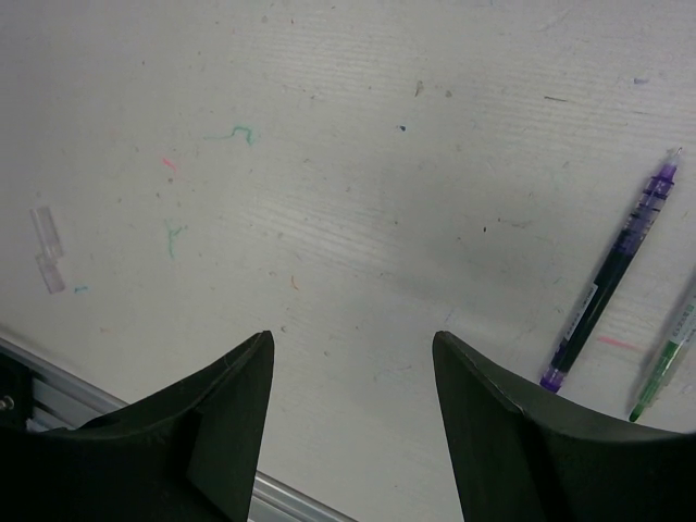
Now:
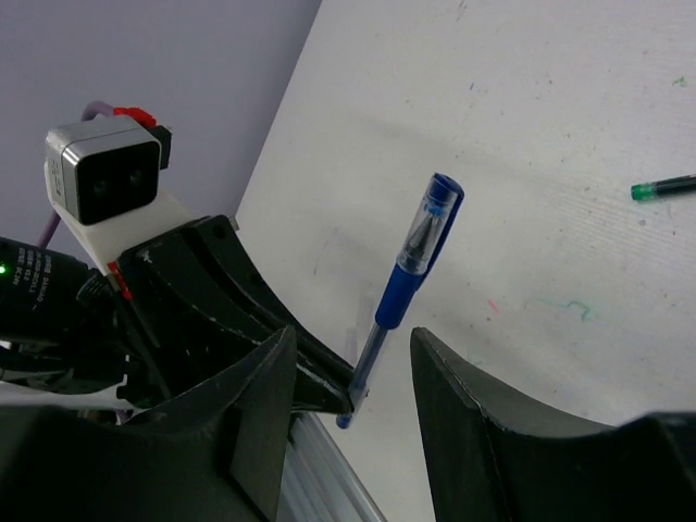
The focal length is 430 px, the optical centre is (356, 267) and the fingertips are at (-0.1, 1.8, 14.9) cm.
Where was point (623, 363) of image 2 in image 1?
[293, 172]
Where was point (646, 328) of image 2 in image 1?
[299, 130]
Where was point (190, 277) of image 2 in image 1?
out of view
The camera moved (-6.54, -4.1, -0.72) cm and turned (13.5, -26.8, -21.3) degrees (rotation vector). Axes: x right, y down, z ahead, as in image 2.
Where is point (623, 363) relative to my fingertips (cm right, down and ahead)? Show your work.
In image 1: (293, 172)
Lens distortion: small
Corrected for the turn = (293, 172) rotated by (-13.5, 26.8, 21.3) degrees = (516, 294)
Parallax in x = 516 − 623 = -107 px
Pixels from centre = 516 − 356 = 160 px
Depth = (focal length × move right − pixels from centre × move ahead) / parallax = (430 × (-6.54) − 160 × (-0.72)) / (-107) = (-2812.2 − (-115.2)) / (-107) = -2697 / (-107) = 25.2 cm
Right of the camera ≈ 15.9 cm
Down from the camera ≈ 5.7 cm
Offset = (right, down, depth) − fingertips = (15.9, 5.7, 25.2) − (-0.1, 1.8, 14.9) = (16.0, 3.9, 10.3) cm
If I closed now, would that point be between the fingertips? no
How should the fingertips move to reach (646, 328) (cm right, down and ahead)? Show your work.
In image 1: (299, 130)
Lens distortion: small
Corrected for the turn = (299, 130) rotated by (-13.5, 26.8, 21.3) degrees = (538, 256)
Parallax in x = 538 − 646 = -108 px
Pixels from centre = 538 − 356 = 182 px
Depth = (focal length × move right − pixels from centre × move ahead) / parallax = (430 × (-6.54) − 182 × (-0.72)) / (-108) = (-2812.2 − (-131.04)) / (-108) = -2681.16 / (-108) = 24.8 cm
Right of the camera ≈ 17.0 cm
Down from the camera ≈ 3.6 cm
Offset = (right, down, depth) − fingertips = (17.0, 3.6, 24.8) − (-0.1, 1.8, 14.9) = (17.1, 1.8, 9.9) cm
If I closed now, would that point be between the fingertips? no
